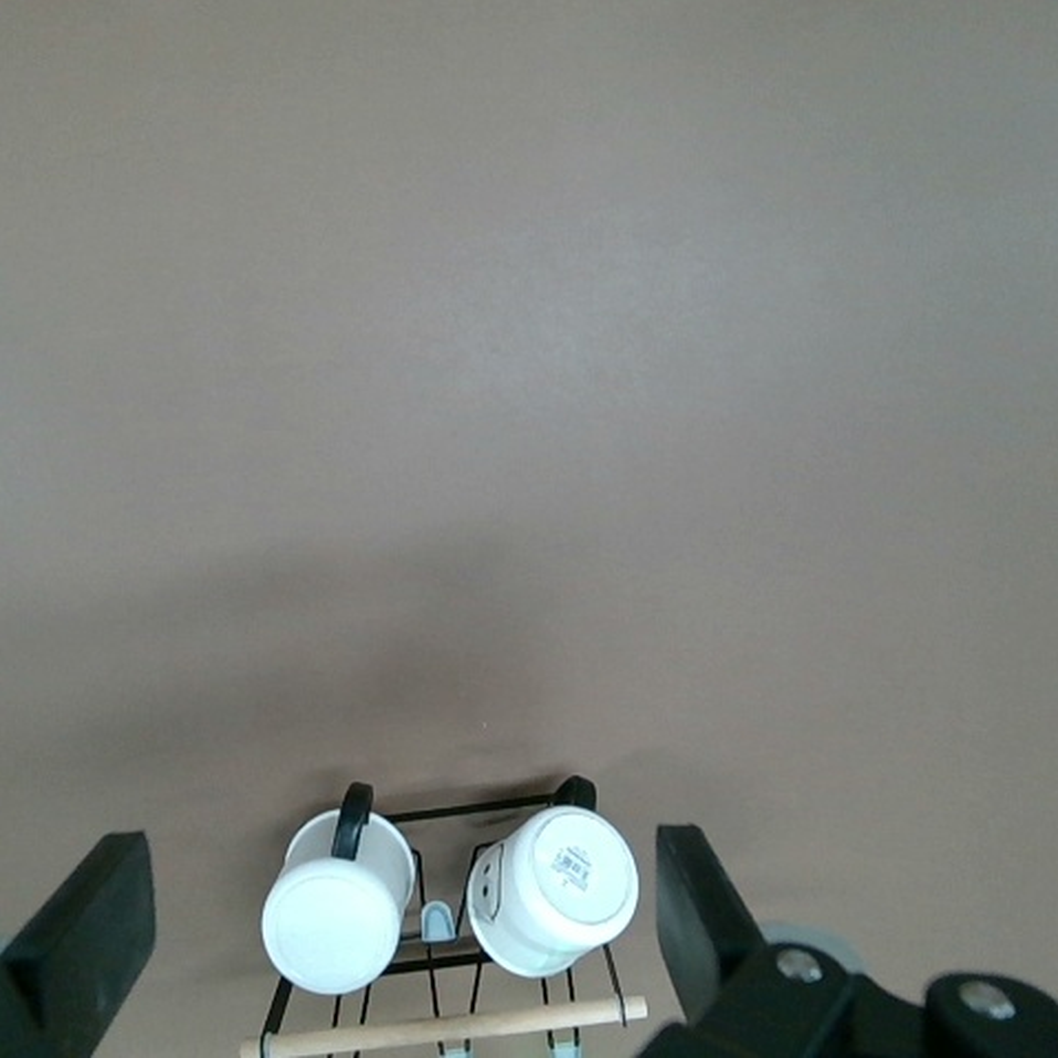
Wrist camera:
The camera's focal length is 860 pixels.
Query: What distance is the cup at x=332, y=919 from the camera at? Use meters.
Result: It's 0.523 meters away.
Query: What gripper opening do I need for the cup at x=332, y=919? Use meters.
Result: Around 0.083 meters across.
